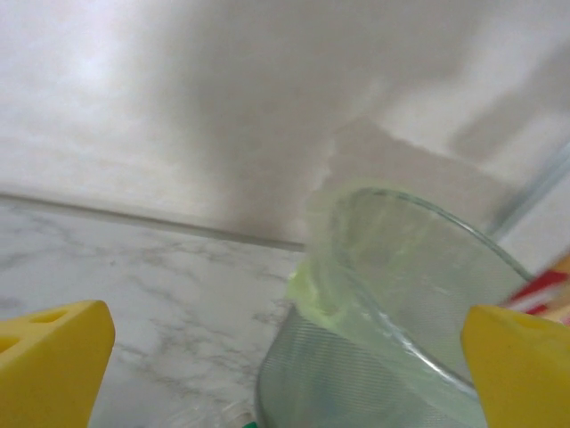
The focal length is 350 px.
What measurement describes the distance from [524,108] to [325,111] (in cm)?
38.3

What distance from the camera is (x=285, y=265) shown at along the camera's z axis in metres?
0.676

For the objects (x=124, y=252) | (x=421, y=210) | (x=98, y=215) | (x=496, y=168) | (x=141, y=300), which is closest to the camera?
(x=421, y=210)

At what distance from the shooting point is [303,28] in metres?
0.479

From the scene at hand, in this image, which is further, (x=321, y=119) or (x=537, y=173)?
(x=537, y=173)

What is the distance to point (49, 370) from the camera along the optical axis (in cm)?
7.2

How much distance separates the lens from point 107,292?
487 millimetres

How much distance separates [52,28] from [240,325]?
1.543 feet

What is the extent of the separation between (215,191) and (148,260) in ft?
0.550

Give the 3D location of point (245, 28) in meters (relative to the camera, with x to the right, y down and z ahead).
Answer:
(-0.052, -0.247, 0.468)

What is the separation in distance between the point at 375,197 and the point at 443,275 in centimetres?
15.1

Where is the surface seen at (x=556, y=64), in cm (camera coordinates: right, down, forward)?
(46.3, -25.1, 58.8)

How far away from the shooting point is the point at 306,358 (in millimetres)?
342

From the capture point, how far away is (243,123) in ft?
1.826

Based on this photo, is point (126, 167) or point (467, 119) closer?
point (126, 167)

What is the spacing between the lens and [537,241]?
0.761 meters

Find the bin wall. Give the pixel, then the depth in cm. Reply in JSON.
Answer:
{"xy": [392, 294], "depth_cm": 50.1}

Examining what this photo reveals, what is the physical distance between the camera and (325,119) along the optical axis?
577 mm
